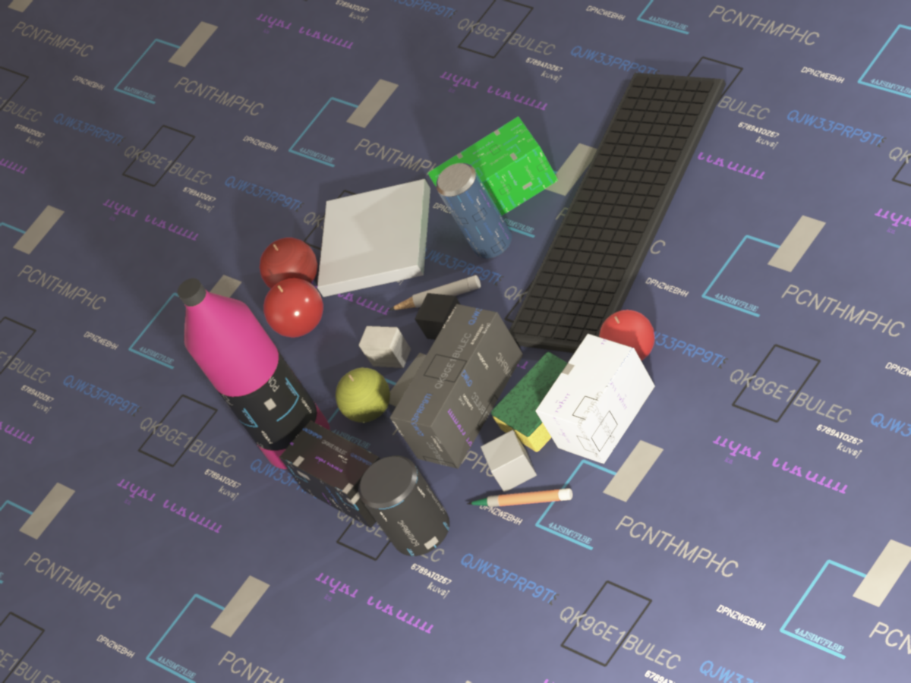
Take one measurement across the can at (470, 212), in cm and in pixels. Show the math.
Physical size ≈ 5.2 cm
Edges: (456, 221), (492, 200)
Size in the image = √((492 - 456)² + (221 - 200)²) = 42 px
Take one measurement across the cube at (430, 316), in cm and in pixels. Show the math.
Physical size ≈ 5.4 cm
Edges: (421, 330), (446, 295)
Size in the image = √((446 - 421)² + (330 - 295)²) = 43 px
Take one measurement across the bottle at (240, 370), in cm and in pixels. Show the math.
Physical size ≈ 8.6 cm
Edges: (216, 389), (274, 346)
Size in the image = √((274 - 216)² + (389 - 346)²) = 72 px
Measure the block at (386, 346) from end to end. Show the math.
Physical size ≈ 6.4 cm
Edges: (359, 345), (410, 348)
Size in the image = √((410 - 359)² + (348 - 345)²) = 51 px
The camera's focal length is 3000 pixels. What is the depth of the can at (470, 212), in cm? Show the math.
Distance from the camera = focal length × physical size / size in the image = 3000 × 5.2 / 42 = 371.4 cm
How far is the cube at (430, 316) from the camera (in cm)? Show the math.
Distance from the camera = focal length × physical size / size in the image = 3000 × 5.4 / 43 = 376.7 cm
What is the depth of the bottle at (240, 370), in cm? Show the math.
Distance from the camera = focal length × physical size / size in the image = 3000 × 8.6 / 72 = 358.3 cm
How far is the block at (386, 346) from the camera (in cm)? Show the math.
Distance from the camera = focal length × physical size / size in the image = 3000 × 6.4 / 51 = 376.5 cm
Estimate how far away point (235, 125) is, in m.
4.130
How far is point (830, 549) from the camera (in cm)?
331.9
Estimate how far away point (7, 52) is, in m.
4.424
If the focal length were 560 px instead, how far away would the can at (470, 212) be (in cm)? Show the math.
Distance from the camera = focal length × physical size / size in the image = 560 × 5.2 / 42 = 69.3 cm
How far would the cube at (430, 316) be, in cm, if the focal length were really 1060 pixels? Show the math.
Distance from the camera = focal length × physical size / size in the image = 1060 × 5.4 / 43 = 133.1 cm
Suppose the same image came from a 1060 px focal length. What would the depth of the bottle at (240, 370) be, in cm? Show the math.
Distance from the camera = focal length × physical size / size in the image = 1060 × 8.6 / 72 = 126.6 cm
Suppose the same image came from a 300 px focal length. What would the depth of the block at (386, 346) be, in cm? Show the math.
Distance from the camera = focal length × physical size / size in the image = 300 × 6.4 / 51 = 37.6 cm
